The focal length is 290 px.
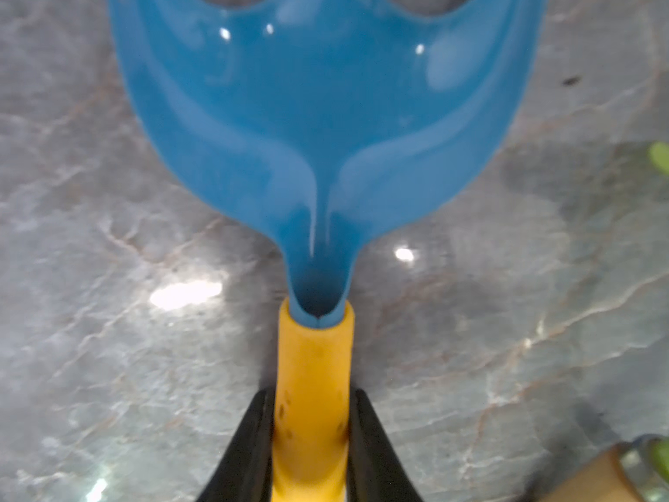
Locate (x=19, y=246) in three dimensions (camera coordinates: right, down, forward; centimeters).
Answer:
(-7.8, -0.1, 6.5)

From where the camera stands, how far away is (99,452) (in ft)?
0.333

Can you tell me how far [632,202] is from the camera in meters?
0.079

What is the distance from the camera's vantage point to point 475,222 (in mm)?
77

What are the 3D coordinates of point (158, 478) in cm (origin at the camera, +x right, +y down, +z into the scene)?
(-7.0, 8.4, 11.1)

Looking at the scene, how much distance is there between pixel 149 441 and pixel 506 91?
144 mm

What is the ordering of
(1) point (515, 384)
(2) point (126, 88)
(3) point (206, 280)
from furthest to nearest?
(1) point (515, 384) > (3) point (206, 280) > (2) point (126, 88)

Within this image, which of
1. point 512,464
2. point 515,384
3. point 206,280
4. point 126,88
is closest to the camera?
point 126,88

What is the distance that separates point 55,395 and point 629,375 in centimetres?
19.0

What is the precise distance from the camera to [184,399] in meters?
0.094

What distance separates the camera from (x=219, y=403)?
96mm

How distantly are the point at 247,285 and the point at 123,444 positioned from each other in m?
0.081

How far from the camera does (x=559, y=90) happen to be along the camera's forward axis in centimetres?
6.5

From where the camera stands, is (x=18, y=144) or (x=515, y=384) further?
(x=515, y=384)

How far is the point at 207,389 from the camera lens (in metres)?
0.093

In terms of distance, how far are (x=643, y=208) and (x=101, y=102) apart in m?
0.128

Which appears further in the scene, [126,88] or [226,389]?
[226,389]

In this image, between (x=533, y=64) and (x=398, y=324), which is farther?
(x=398, y=324)

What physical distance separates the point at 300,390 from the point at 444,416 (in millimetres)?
66

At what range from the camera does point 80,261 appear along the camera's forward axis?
2.71 inches

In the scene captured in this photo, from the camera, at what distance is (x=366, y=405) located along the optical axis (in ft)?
0.268

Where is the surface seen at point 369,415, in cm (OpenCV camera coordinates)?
(0.9, 3.9, 7.8)

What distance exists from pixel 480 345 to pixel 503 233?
0.036 meters
